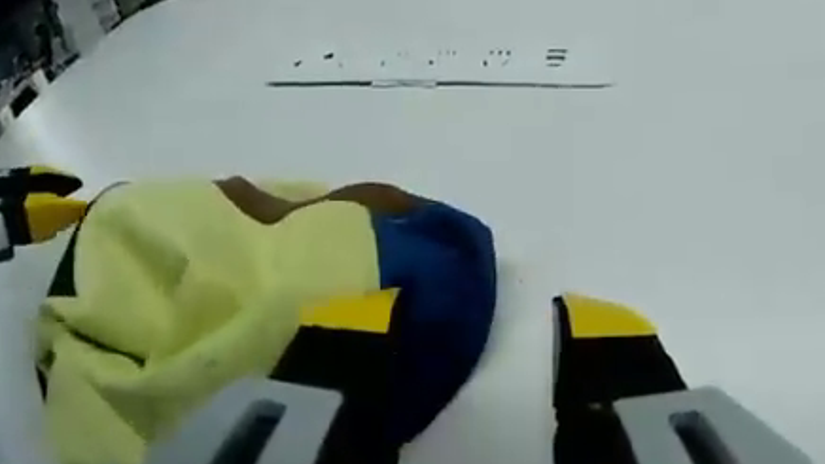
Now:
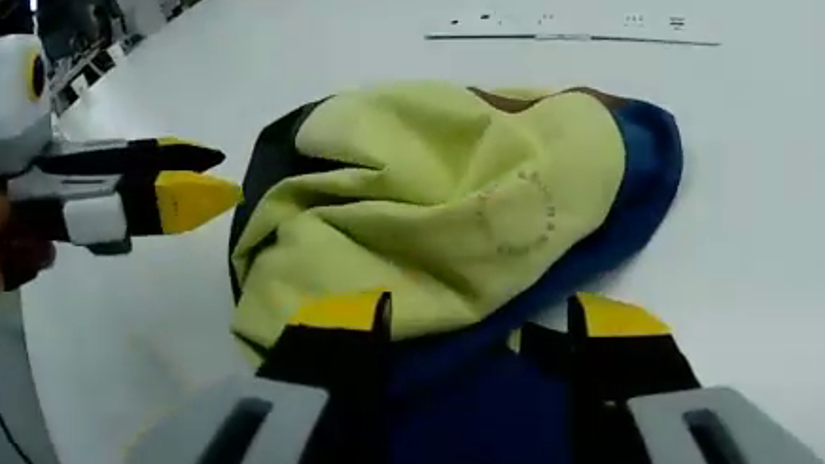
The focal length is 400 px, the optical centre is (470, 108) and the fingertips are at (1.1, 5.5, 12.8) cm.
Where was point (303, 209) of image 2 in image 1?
[64, 332]
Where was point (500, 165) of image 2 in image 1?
[201, 324]
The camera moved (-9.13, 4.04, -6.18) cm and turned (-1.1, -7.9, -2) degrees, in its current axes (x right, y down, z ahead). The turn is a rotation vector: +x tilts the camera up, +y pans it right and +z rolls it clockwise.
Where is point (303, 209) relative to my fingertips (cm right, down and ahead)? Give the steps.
Match in image 1: (64, 332)
Lens distortion: too large to triangulate
Estimated depth ≈ 17.1 cm
Right of the camera ≈ -7.8 cm
Down from the camera ≈ 4.7 cm
Offset = (right, down, depth) − fingertips = (-7.8, 4.7, 17.1) − (1.1, 5.5, 12.8) = (-8.9, -0.8, 4.3) cm
Between the fingers? no
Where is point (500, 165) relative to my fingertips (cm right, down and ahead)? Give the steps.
Match in image 1: (201, 324)
Lens distortion: too large to triangulate
Estimated depth ≈ 16.7 cm
Right of the camera = (x − centre x) × depth ÷ focal length = (500 − 470) × 16.7 ÷ 400 = 1.3 cm
Down from the camera = (y − centre y) × depth ÷ focal length = (165 − 108) × 16.7 ÷ 400 = 2.4 cm
Offset = (right, down, depth) − fingertips = (1.3, 2.4, 16.7) − (1.1, 5.5, 12.8) = (0.2, -3.1, 3.9) cm
Between the fingers? no
